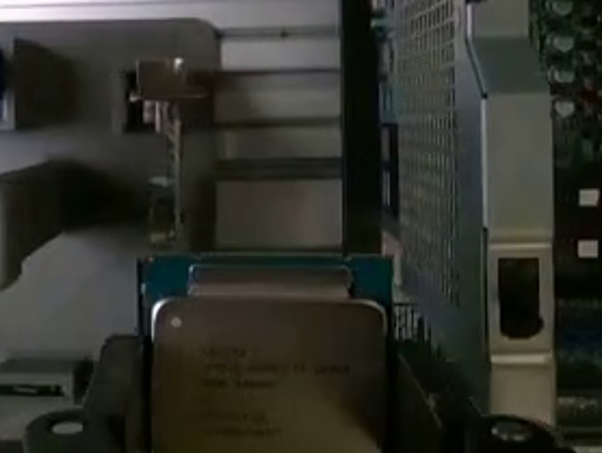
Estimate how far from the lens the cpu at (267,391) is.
139 mm
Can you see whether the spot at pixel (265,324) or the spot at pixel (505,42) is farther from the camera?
The spot at pixel (505,42)
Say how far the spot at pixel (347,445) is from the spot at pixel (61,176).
252 mm
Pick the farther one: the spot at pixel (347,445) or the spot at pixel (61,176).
The spot at pixel (61,176)
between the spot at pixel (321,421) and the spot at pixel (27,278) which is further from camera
The spot at pixel (27,278)
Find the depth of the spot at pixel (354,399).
140 mm
